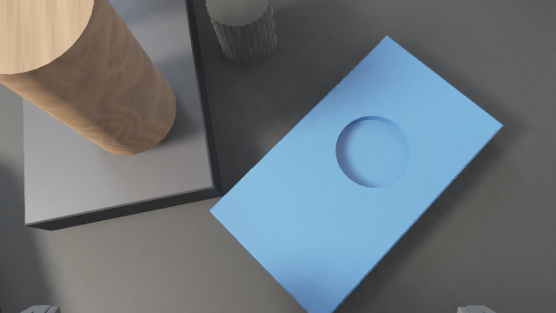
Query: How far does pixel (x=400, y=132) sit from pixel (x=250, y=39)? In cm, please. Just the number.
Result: 5.5
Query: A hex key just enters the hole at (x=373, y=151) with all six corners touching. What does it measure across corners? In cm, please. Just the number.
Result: 2.3
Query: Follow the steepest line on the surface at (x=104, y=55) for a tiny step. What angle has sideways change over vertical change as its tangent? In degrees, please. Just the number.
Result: 0
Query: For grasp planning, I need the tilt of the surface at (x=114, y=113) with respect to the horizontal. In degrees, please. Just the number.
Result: 90
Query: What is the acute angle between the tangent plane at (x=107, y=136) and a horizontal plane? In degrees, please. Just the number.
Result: 90
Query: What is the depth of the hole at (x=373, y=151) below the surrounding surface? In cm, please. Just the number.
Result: 0.3
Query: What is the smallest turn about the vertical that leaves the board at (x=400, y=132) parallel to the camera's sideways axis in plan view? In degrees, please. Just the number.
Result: 45
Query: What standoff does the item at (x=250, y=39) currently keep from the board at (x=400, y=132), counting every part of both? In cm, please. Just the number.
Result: 2.6
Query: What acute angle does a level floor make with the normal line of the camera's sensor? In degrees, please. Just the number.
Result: 73
